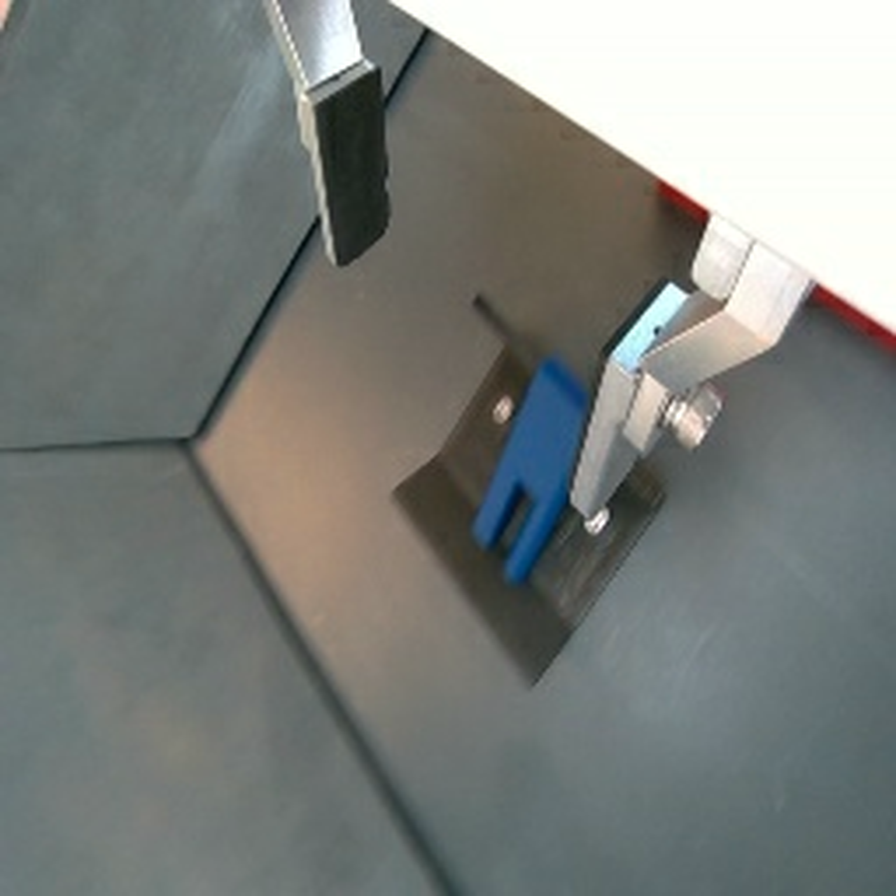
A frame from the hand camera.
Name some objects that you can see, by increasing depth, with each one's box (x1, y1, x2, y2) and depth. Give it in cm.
1. blue plastic part: [472, 357, 588, 584], 28.3 cm
2. black metal bracket: [396, 350, 665, 682], 31.6 cm

